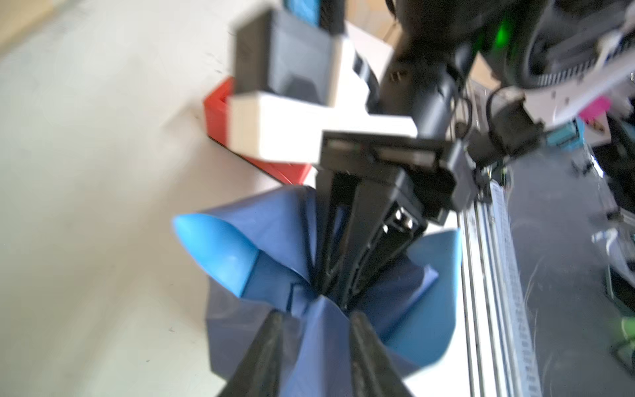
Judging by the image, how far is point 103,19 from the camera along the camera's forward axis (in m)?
0.336

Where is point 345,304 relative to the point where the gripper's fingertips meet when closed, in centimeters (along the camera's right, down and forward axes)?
(1.9, 1.2, 4.4)

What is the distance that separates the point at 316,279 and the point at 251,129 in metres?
0.101

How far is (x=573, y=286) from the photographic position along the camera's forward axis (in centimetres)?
44.3

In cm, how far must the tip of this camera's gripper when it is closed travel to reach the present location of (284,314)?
3.4

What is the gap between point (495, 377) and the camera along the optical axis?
1.046ft

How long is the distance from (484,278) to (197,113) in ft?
1.745

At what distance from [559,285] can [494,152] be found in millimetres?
274

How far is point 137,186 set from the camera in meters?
0.266

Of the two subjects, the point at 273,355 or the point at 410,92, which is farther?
the point at 410,92

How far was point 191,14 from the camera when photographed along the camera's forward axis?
0.398 meters

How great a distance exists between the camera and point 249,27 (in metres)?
0.077

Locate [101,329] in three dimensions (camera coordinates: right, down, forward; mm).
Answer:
(-205, 118, 211)

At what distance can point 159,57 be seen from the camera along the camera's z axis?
343 millimetres

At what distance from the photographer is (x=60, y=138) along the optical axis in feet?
0.849

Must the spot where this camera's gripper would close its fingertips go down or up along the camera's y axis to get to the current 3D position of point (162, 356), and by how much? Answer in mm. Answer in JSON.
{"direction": "down", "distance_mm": 96}

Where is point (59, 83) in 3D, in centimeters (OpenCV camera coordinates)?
(-32.7, -13.6, 28.1)

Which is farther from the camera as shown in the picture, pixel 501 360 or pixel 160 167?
pixel 501 360

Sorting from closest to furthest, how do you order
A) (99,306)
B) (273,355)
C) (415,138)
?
(273,355), (415,138), (99,306)

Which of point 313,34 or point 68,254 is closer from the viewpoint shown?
point 313,34

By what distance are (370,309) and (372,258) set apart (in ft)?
0.098

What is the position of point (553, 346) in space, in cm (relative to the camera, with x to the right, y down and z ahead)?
(40.0, 23.4, 37.1)

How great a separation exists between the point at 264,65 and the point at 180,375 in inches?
10.83

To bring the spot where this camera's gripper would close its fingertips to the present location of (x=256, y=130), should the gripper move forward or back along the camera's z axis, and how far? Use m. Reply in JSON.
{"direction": "back", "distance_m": 0.019}

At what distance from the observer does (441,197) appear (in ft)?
0.410

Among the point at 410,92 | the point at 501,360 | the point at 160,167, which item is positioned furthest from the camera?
the point at 501,360

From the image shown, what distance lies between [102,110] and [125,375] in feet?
0.952
